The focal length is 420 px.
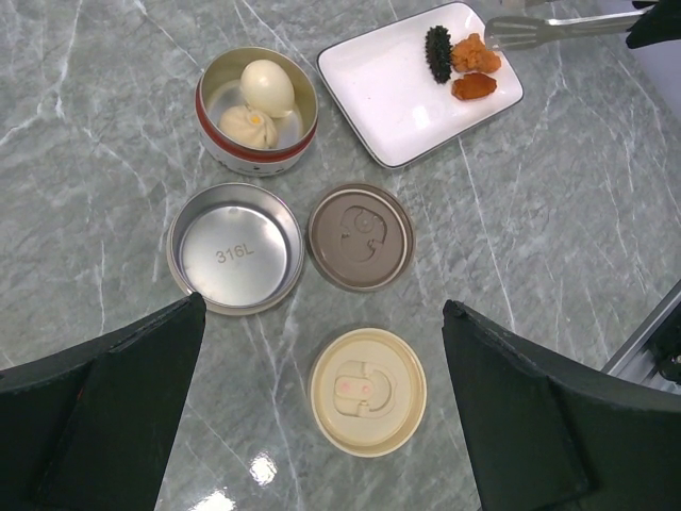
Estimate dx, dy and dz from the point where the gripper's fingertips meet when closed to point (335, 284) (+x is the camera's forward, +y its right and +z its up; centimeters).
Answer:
(27.0, 0.3, -0.9)

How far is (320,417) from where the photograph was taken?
38.1 cm

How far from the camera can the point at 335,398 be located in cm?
39.4

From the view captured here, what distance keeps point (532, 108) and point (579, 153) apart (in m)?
0.093

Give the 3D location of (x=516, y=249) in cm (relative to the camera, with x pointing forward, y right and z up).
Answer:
(50.6, 21.6, 1.0)

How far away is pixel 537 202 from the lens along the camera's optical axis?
1.752 feet

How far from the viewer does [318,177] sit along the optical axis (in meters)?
0.448

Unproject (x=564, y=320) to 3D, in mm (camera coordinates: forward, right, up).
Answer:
(504, 275, -76)

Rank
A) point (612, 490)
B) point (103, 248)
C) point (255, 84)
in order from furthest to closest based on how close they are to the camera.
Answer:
point (255, 84) > point (103, 248) > point (612, 490)

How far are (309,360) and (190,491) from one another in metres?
0.147

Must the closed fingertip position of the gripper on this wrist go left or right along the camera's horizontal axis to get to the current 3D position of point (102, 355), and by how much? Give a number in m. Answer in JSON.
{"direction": "left", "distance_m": 0.046}

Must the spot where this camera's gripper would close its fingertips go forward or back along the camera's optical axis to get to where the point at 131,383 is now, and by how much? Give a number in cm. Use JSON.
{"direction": "back", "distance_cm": 5.1}

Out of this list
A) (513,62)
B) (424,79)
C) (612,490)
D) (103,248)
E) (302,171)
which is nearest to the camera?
(612,490)

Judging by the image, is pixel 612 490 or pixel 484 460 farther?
pixel 484 460

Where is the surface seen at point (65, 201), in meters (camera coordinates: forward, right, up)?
(0.366, -0.243, 0.050)

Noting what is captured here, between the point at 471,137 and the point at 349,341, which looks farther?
the point at 471,137

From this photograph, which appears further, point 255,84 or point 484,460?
point 255,84

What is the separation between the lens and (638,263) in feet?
1.858

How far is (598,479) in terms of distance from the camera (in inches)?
2.43

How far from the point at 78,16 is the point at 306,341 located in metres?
0.392

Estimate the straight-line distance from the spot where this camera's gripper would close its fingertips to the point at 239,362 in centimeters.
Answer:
25.8

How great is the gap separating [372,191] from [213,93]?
18.7cm

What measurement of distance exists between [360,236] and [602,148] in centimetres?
41.4

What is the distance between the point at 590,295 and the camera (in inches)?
20.73

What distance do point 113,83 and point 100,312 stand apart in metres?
0.223

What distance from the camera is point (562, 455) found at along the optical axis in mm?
69

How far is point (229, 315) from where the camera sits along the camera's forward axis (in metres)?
0.386
